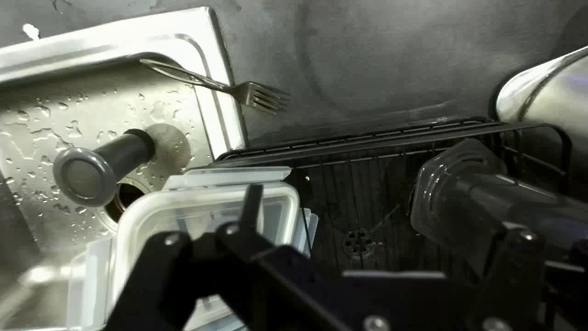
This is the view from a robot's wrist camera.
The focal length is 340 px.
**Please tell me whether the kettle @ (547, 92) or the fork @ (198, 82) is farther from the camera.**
fork

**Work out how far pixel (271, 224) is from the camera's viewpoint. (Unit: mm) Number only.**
348

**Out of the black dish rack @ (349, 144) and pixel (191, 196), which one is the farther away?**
black dish rack @ (349, 144)

